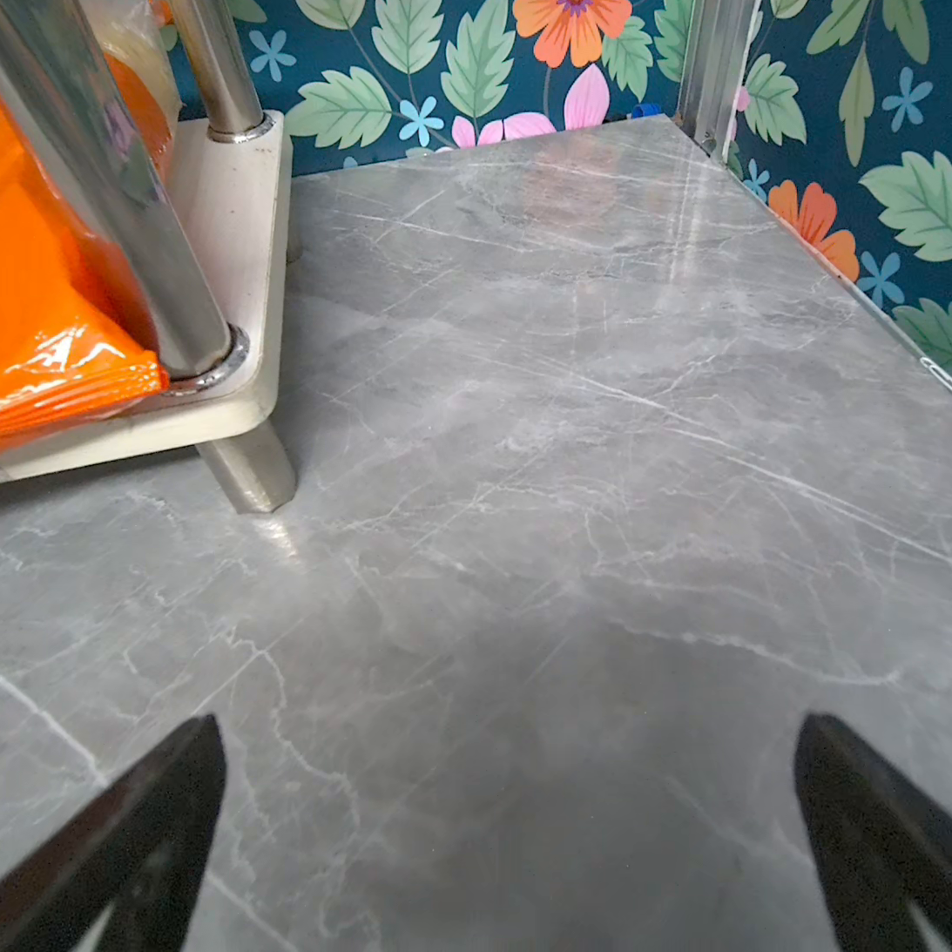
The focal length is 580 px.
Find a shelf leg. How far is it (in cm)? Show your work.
Position in the image: (253, 467)
Edge pixels: (221, 486), (285, 449)
Size in the image = sqrt((285 - 221)^2 + (486 - 449)^2) = 74 px
Real size: about 2.5 cm
Depth = focal length * real size / size in the image = 580 * 2.5 / 74 = 19.6 cm
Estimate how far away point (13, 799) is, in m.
0.162
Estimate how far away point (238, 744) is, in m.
0.168
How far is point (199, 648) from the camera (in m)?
0.187
